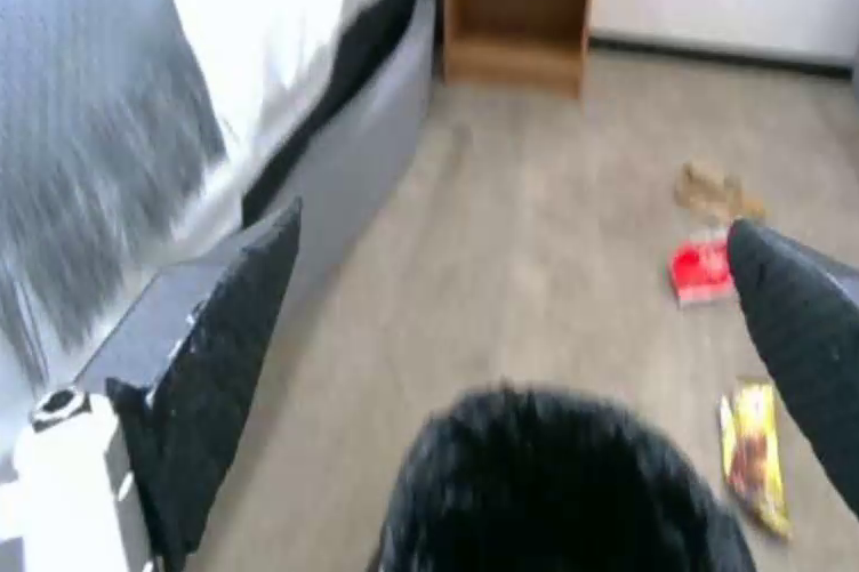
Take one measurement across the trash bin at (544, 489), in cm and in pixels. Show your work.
Actual span ≈ 24.1 cm
Opposite edges: (391, 488), (711, 491)
Span in the image = √((711 − 391)² + (491 − 488)²) = 320 px
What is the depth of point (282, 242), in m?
0.13
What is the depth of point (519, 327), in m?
0.94
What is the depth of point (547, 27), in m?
1.77
